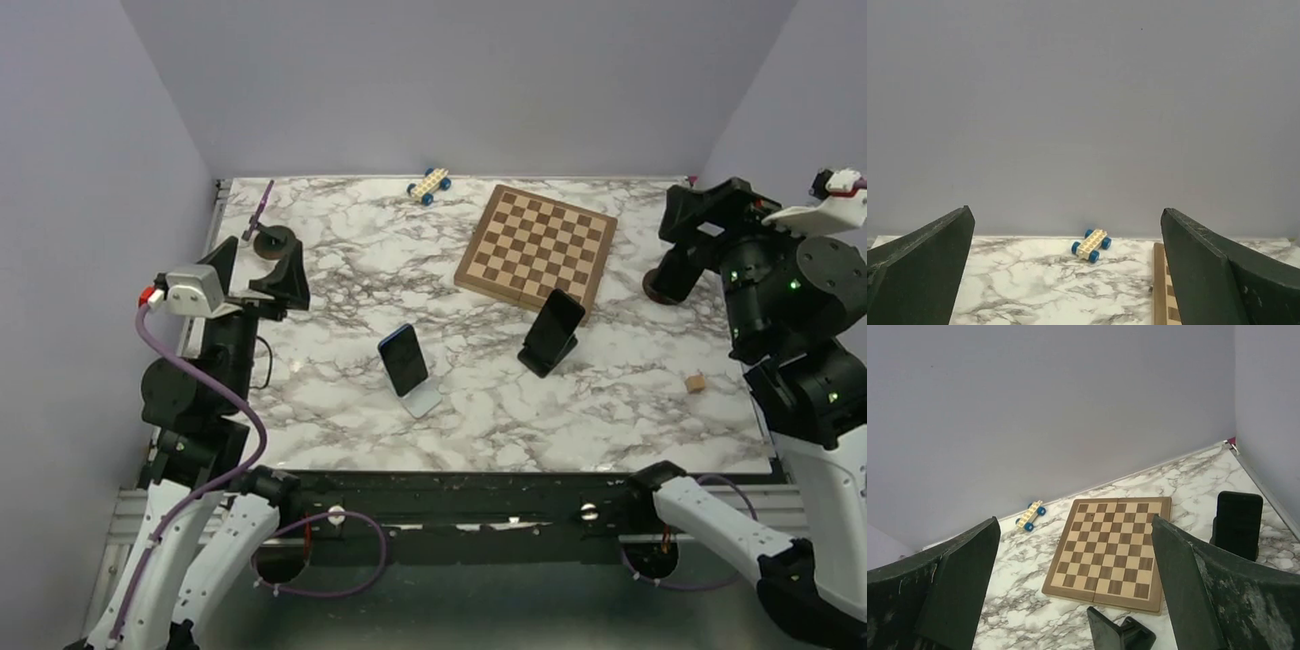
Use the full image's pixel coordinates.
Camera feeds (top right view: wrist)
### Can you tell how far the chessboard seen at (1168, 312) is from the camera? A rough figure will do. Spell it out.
Sixty-two centimetres.

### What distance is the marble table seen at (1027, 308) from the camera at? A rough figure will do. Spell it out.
Sixty-one centimetres.

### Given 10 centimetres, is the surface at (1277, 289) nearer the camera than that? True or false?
True.

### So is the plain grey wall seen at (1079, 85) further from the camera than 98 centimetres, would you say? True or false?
False.

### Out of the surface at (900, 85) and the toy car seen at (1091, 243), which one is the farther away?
The toy car seen at (1091, 243).

